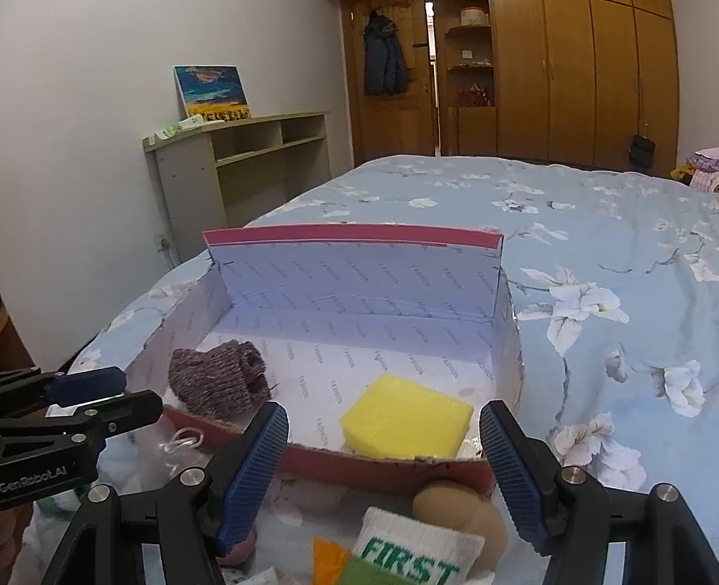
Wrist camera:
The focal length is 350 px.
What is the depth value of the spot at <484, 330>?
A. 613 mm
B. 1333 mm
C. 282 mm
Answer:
C
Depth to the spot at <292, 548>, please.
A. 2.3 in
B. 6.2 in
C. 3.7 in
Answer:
B
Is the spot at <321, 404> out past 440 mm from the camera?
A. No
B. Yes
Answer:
A
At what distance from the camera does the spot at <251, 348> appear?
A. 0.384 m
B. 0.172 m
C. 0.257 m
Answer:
C
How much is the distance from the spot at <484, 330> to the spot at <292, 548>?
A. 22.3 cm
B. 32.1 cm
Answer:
A
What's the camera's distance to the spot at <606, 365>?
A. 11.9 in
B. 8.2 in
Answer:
B
